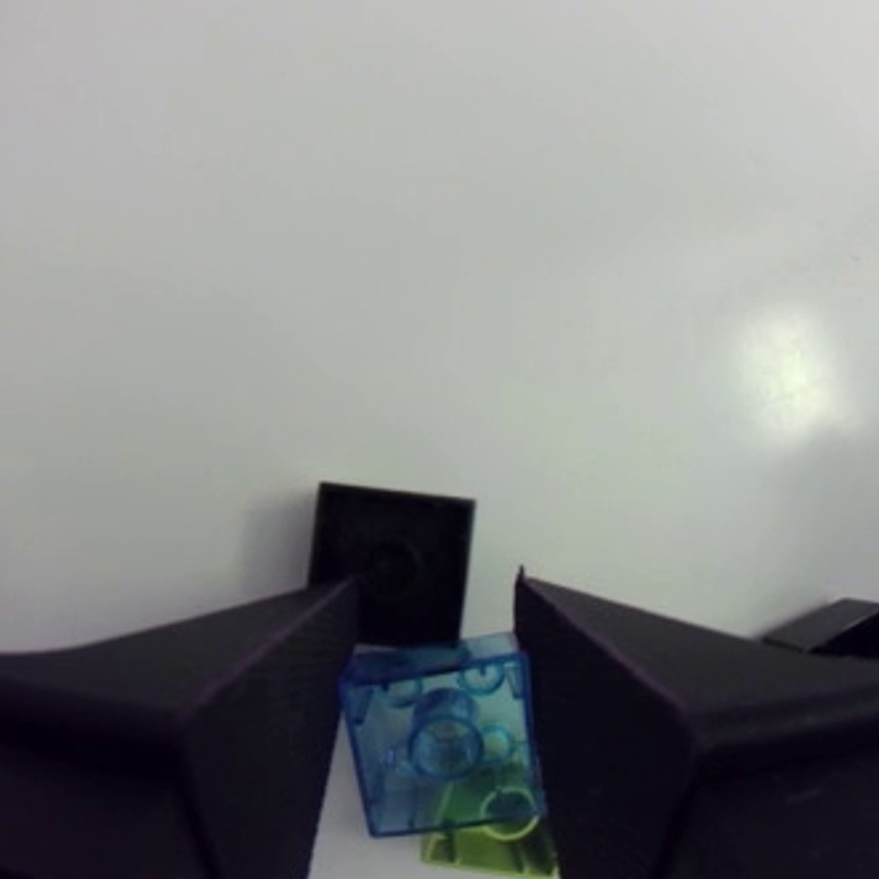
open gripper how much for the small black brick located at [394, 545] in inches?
1.2 in or so.
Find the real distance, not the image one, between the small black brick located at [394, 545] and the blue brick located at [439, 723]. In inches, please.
1.4 in
